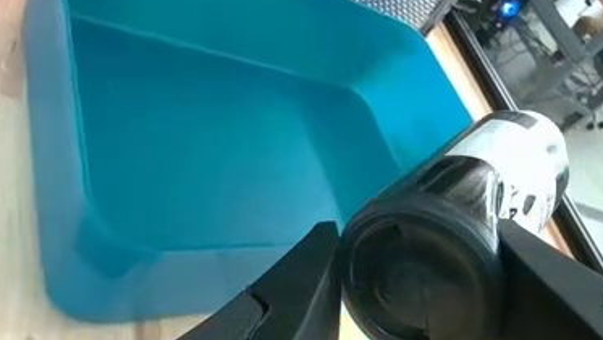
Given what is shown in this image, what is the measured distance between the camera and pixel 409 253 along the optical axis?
92 mm

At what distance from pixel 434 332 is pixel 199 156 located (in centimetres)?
20.4

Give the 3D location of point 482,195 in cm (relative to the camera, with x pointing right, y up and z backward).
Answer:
(3.4, -0.5, -9.6)

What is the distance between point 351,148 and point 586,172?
127.24 inches

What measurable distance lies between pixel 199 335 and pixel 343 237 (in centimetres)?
4.0

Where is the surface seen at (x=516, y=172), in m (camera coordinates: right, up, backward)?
(0.048, -0.001, -0.112)

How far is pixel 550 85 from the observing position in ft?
10.634

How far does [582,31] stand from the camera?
3119 mm

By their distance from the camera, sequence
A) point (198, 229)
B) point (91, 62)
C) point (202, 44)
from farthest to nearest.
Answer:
1. point (202, 44)
2. point (91, 62)
3. point (198, 229)

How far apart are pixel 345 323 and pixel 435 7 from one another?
0.281 metres

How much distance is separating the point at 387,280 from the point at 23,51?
0.230 metres

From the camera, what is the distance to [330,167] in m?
0.338

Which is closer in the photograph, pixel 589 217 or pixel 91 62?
pixel 91 62

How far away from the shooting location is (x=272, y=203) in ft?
0.948

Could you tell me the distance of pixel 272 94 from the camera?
35.1cm

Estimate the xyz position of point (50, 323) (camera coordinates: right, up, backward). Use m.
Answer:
(-0.085, -0.052, -0.194)

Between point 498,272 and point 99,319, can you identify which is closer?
point 498,272

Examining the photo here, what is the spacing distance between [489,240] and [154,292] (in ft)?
0.426

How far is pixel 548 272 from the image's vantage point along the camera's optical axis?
0.248 feet

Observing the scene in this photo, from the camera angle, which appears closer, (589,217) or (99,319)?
(99,319)

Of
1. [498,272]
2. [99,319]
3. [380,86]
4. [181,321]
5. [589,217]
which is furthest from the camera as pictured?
[589,217]

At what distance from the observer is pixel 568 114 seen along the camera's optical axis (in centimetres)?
336.8

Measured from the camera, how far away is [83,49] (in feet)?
0.924
